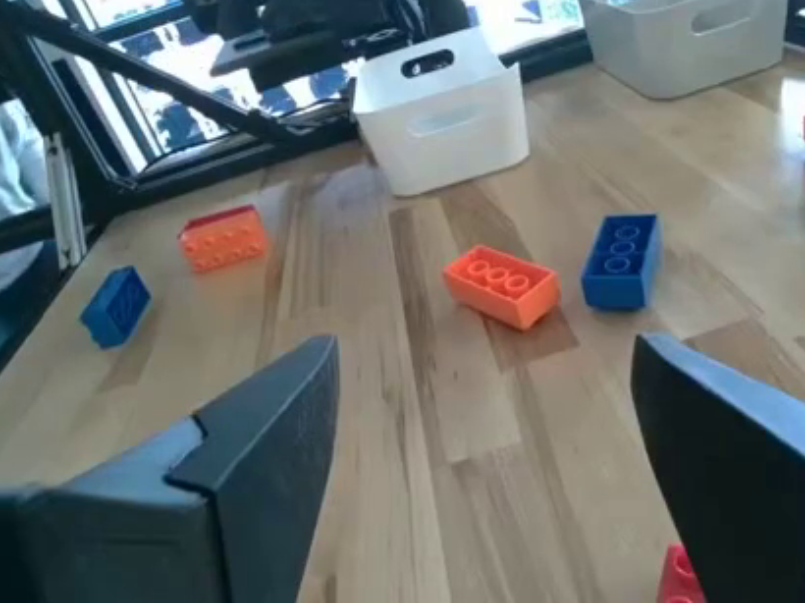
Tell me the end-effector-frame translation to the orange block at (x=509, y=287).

You'd move 3.1 cm to the right, 8.8 cm down and 22.7 cm forward.

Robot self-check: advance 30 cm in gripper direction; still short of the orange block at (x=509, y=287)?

Nope.

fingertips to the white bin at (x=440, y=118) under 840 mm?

Yep.

